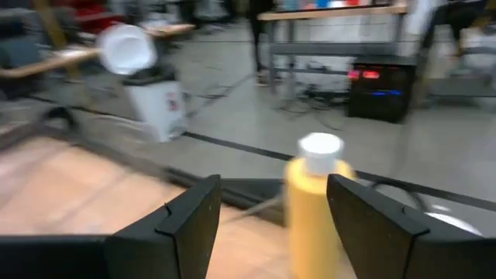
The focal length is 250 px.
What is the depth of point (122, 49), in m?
2.016
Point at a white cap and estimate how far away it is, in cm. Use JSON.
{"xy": [321, 146], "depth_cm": 18.3}
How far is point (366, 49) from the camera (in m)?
2.077
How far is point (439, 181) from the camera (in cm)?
144.5
